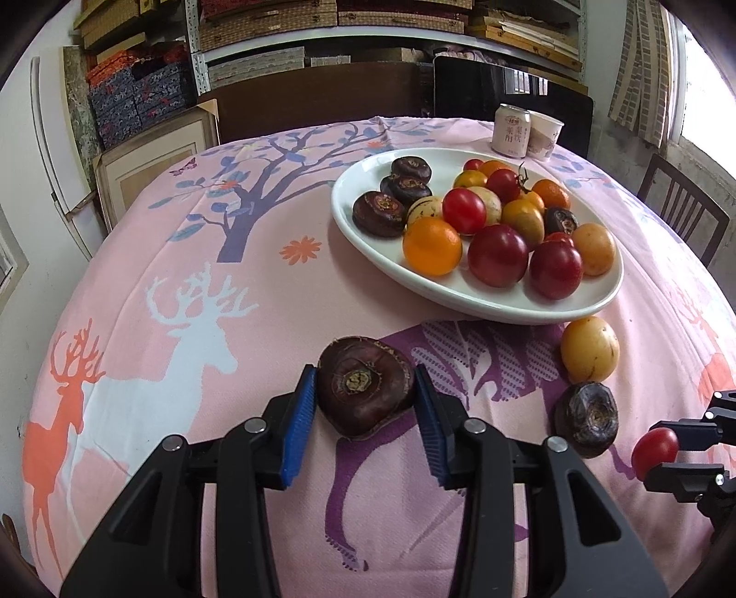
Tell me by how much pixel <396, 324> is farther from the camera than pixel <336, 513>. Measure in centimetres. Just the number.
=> 6.9
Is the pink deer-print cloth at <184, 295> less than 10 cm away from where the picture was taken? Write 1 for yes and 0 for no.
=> 0
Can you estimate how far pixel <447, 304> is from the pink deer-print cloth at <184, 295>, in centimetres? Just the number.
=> 18.6
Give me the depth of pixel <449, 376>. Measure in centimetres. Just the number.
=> 14.3
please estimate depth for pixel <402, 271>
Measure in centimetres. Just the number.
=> 14.3
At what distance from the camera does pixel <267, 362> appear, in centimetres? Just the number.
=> 15.1
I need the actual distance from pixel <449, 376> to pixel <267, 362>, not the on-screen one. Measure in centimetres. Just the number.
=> 10.1
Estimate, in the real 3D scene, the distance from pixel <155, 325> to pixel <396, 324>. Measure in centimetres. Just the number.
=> 17.1
